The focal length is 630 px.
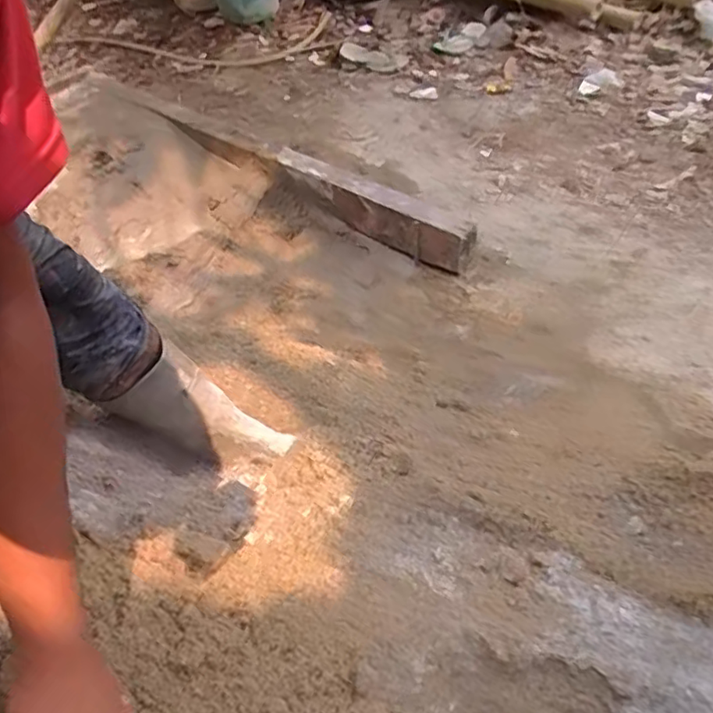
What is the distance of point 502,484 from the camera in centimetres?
96.7

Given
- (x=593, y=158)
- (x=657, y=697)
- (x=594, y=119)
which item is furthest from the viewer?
(x=594, y=119)

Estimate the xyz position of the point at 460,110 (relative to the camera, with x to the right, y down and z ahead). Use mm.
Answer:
(343, -810, 2060)

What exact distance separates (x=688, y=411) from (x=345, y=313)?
27.43 inches

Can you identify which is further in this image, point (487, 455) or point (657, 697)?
point (487, 455)

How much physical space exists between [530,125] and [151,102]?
3.817ft

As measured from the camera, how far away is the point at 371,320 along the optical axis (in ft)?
4.47

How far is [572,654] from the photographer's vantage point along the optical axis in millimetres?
765

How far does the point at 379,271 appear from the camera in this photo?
1.48 m

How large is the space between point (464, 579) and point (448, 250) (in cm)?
75.9

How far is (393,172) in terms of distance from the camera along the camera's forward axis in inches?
69.96

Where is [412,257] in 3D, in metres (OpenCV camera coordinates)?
(0.130, -0.232, 1.460)

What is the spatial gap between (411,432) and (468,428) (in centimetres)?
13.2

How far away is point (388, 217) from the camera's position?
1.44 metres

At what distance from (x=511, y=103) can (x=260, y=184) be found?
0.87 meters

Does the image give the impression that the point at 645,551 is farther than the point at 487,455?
No

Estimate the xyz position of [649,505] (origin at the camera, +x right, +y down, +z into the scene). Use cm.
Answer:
(45.0, 22.9, 96.1)

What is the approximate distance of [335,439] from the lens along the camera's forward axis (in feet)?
3.21

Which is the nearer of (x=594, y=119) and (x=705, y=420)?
(x=705, y=420)

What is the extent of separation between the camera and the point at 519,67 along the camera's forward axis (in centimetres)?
210.8

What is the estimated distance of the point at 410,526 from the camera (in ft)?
2.92

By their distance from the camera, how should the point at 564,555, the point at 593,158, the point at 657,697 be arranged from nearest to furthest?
1. the point at 657,697
2. the point at 564,555
3. the point at 593,158

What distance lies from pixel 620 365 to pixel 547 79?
1.25 meters
